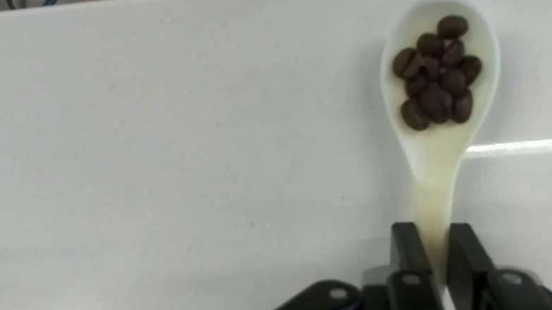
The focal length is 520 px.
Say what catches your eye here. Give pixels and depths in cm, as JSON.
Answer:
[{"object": "white plastic spoon", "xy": [438, 157], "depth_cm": 16.7}]

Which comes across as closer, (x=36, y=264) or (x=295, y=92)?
(x=295, y=92)

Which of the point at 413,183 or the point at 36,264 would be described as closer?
the point at 413,183

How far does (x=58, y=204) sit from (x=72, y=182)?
1.1 centimetres

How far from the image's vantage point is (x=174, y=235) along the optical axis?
19.6cm

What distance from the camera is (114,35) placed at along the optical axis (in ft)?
0.61

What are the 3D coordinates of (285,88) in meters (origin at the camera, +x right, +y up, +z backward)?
(0.004, 0.022, -0.179)

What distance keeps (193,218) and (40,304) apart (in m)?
0.07

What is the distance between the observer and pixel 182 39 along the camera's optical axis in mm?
182

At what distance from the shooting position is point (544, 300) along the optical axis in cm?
11.0

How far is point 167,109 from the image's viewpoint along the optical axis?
0.615 ft

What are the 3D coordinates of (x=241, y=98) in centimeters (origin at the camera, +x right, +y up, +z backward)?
(-1.1, 1.9, -18.2)

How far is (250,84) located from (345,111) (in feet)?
0.11

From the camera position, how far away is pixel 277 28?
17.6 cm

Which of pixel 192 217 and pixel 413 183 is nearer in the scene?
pixel 413 183

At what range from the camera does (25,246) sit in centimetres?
20.6

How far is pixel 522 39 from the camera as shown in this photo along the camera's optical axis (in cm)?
16.2

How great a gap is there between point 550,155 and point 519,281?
0.07 m
